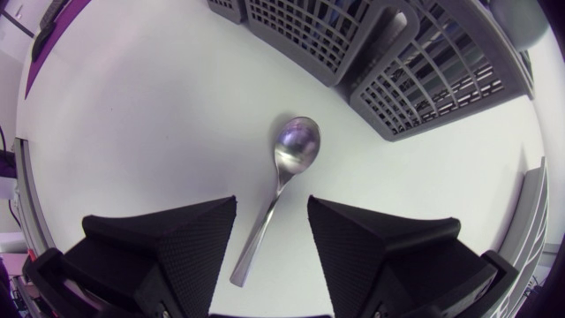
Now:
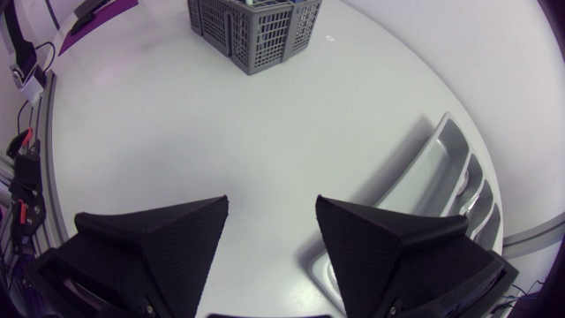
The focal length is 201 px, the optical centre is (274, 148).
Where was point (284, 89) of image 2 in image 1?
[438, 163]
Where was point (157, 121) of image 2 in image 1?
[232, 276]
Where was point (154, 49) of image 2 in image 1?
[145, 75]
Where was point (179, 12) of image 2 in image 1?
out of view
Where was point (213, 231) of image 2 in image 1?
on the gripper
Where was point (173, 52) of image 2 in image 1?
[190, 78]
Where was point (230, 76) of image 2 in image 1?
[355, 147]
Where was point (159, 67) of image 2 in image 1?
[171, 129]
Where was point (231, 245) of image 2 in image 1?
out of view
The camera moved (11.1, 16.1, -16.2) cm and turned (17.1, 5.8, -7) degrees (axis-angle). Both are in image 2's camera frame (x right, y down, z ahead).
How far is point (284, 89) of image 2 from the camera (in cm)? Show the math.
Match in image 1: (438, 163)
Lens distortion: too large to triangulate
Depth by eye ≈ 29.8 cm
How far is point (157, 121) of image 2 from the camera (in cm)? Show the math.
Match in image 1: (232, 276)
Lens distortion: too large to triangulate
Depth by eye ≈ 25.1 cm
